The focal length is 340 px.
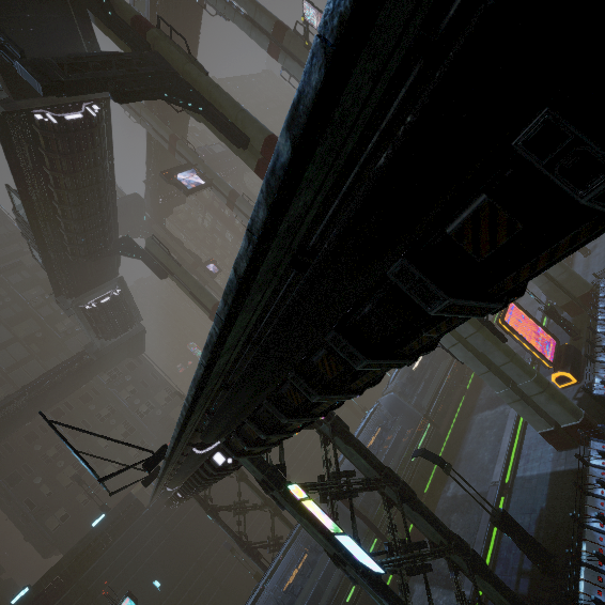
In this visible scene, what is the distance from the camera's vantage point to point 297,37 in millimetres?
22903

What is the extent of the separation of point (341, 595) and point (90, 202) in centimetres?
2656

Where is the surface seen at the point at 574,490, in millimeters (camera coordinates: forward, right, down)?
(13038, 10597, 7275)

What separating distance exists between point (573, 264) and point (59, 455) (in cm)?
5466

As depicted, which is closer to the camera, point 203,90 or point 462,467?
point 203,90

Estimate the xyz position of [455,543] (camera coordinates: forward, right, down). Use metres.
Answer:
(10.87, 4.89, 7.64)

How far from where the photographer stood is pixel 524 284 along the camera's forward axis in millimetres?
3361

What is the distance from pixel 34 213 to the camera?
22639 millimetres

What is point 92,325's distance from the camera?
33.5m

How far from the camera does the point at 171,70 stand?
16.2m

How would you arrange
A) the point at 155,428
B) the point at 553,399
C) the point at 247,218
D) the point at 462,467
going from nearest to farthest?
1. the point at 553,399
2. the point at 462,467
3. the point at 247,218
4. the point at 155,428

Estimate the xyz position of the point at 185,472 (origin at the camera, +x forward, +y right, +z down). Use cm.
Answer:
(1476, -487, 711)

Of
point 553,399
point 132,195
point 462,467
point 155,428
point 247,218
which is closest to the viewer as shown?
point 553,399

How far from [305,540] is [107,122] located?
1122 inches

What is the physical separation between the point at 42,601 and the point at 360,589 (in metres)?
24.6

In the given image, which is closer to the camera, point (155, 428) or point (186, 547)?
point (186, 547)

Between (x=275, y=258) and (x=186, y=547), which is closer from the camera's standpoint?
(x=275, y=258)

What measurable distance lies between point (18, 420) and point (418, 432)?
3560cm

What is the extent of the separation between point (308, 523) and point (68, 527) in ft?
125

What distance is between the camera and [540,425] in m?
14.8

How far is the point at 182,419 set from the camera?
6.53m

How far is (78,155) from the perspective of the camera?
19.4m

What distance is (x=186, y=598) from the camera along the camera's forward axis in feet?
93.6
